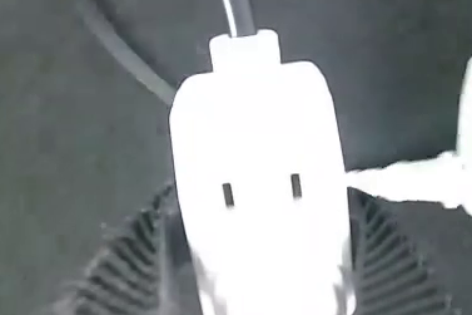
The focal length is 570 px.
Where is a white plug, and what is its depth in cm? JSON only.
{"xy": [256, 146], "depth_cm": 11.2}
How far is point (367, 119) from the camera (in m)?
0.19
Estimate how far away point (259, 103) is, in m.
0.11
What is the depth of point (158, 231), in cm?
10.9
